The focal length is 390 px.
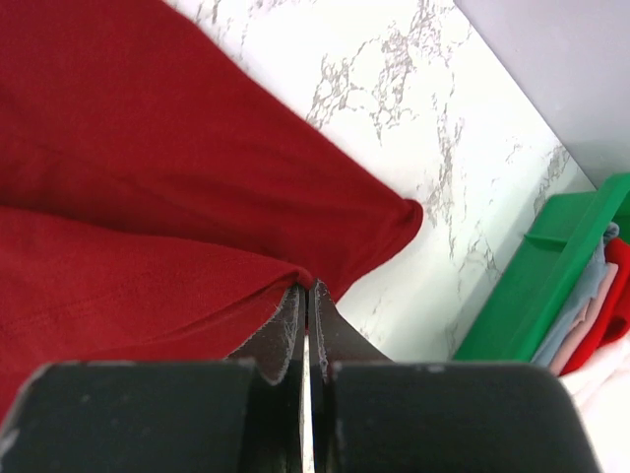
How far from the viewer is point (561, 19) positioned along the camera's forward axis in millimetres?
227

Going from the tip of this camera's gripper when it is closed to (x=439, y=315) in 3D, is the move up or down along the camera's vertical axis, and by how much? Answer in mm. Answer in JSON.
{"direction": "down", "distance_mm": 39}

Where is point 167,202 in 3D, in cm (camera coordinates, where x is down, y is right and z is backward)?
(-2.0, -8.3, -22.0)

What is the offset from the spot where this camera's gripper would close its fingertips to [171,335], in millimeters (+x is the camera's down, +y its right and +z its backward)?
(33, -75, -60)

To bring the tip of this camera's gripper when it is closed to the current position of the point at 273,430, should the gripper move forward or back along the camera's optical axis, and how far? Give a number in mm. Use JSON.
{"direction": "back", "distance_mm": 95}

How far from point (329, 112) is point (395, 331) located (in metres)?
0.161

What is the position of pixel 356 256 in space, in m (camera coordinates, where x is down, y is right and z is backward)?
(0.012, 0.027, -0.244)

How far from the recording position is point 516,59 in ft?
0.891

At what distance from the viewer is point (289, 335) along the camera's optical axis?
0.302ft

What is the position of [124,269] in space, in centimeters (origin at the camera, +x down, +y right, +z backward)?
(1.6, -9.7, -19.6)

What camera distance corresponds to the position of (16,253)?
7.46 inches

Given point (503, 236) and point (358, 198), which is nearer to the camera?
point (358, 198)

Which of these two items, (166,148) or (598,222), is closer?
(166,148)

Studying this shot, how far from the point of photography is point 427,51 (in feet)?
0.862

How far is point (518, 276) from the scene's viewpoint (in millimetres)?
289

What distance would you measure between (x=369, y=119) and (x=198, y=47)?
0.373 feet

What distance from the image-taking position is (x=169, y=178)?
0.712ft

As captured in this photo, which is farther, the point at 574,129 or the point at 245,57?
the point at 574,129

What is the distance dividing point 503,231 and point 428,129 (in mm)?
103

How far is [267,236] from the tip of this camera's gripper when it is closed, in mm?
92

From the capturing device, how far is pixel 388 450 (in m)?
0.030

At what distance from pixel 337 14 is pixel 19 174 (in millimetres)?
205

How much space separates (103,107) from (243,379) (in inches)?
8.60

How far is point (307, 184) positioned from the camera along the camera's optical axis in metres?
0.241

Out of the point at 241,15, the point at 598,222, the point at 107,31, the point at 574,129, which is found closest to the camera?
the point at 107,31

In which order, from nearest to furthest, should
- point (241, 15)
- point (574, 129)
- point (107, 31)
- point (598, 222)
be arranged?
point (107, 31) < point (241, 15) < point (598, 222) < point (574, 129)

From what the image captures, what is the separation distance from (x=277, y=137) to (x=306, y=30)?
0.231 ft
